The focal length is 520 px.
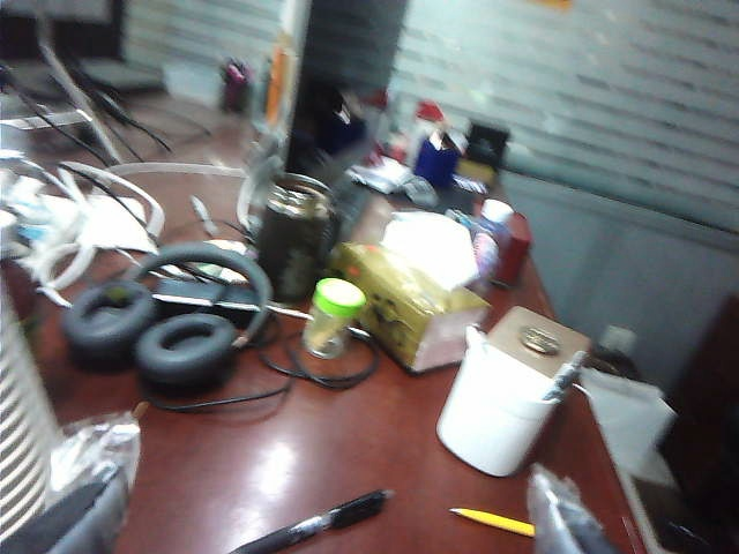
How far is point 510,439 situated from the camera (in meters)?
0.472

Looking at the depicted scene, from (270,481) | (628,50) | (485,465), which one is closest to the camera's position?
(270,481)

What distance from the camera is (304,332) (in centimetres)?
63.0

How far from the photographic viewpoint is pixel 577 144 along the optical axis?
161.3cm

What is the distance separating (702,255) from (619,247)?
246 mm

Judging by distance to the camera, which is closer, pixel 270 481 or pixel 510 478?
pixel 270 481

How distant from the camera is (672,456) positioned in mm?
1638

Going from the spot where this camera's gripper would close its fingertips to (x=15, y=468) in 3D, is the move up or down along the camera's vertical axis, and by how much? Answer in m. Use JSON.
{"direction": "down", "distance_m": 0.065}

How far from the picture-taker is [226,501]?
406 millimetres

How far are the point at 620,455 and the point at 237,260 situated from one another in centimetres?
149.7

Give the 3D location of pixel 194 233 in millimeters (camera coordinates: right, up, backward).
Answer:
(-277, 67, -788)

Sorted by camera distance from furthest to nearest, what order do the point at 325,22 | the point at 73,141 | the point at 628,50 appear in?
the point at 628,50
the point at 73,141
the point at 325,22

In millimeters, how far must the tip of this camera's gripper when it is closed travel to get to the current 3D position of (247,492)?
360

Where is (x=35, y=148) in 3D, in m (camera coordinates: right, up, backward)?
(-0.609, 0.231, -0.932)

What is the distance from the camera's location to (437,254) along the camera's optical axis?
642 millimetres

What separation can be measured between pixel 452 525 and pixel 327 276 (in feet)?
1.214

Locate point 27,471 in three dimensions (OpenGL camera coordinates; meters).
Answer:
(-0.196, -0.108, -0.292)

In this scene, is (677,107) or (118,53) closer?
(118,53)

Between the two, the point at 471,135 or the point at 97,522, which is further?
the point at 471,135

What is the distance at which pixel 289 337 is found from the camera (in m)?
0.612

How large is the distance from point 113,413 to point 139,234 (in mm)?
341

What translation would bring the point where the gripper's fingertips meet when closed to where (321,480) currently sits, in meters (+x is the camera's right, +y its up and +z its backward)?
(-0.040, -0.133, -0.349)

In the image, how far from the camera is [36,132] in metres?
0.953

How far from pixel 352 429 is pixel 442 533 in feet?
0.413

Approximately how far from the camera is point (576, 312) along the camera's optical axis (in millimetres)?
1771

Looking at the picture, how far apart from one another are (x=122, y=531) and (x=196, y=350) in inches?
6.13

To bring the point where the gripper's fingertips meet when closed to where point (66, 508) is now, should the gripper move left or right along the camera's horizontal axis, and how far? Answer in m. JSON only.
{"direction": "left", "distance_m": 0.039}
